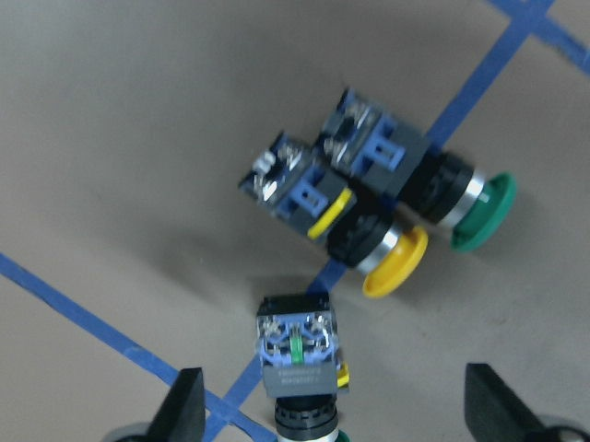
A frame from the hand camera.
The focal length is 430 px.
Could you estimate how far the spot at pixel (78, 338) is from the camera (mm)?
220mm.
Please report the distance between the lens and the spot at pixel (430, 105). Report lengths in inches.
Looks like 7.9in.
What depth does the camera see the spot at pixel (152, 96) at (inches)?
It's 7.9in away.
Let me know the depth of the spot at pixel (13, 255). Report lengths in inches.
It's about 8.4in away.
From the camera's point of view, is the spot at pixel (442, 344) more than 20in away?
No.
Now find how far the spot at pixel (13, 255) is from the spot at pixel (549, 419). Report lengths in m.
I'd say 0.286m.
